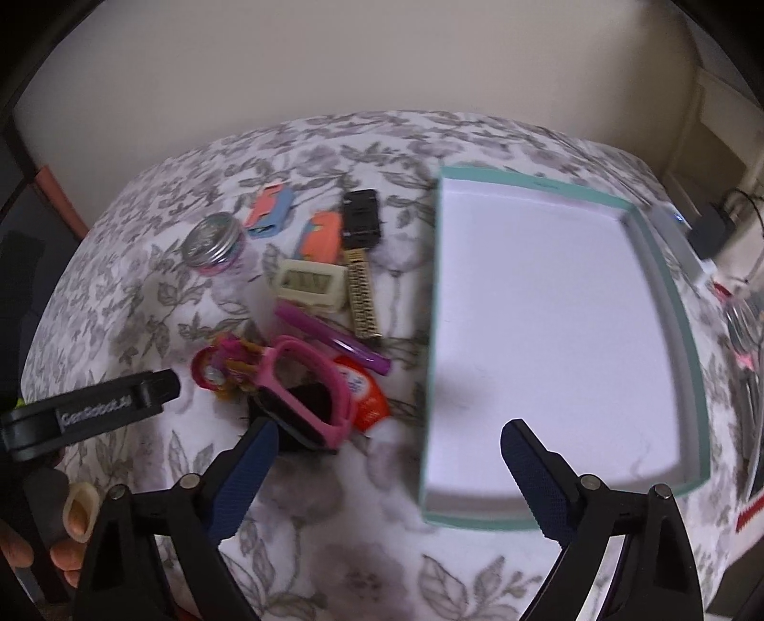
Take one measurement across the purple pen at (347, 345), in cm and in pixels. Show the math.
Actual size ≈ 8.2 cm
Edges: (276, 305), (389, 369)
Size in the image = √((389 - 276)² + (369 - 305)²) = 130 px
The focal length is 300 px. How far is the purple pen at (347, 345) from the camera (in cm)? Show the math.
Depth = focal length · actual size / size in the image = 300 · 8.2 / 130 = 18.9 cm
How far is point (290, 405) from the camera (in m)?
0.13
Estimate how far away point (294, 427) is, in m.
0.14
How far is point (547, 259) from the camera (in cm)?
22.3
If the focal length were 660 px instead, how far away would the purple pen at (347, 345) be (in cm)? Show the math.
Depth = focal length · actual size / size in the image = 660 · 8.2 / 130 = 41.6 cm
